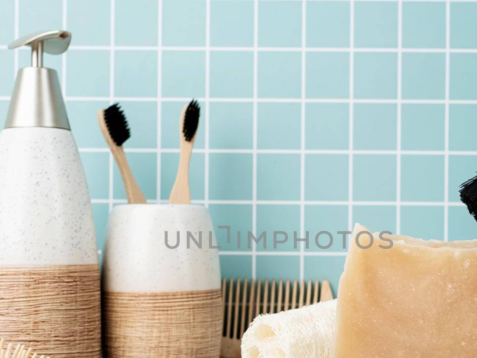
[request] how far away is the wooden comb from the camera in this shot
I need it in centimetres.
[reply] approximately 71.0 centimetres
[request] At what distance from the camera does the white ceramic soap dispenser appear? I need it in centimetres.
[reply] approximately 60.3 centimetres
